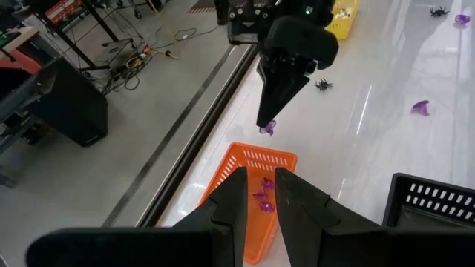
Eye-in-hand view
**Question:** How far left or right of the fingertips is the small purple trinket at (419,107)? Report lengths in cm.
**Answer:** It comes to 27.0 cm right.

**Question:** Tell me the distance from the viewpoint to the small purple trinket at (419,107). Report lengths in cm.
**Answer:** The small purple trinket at (419,107) sits about 37.2 cm away.

**Question:** How far are the tips of the gripper jaws from the orange basket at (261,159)? Report lengths in cm.
**Answer:** About 27.1 cm.

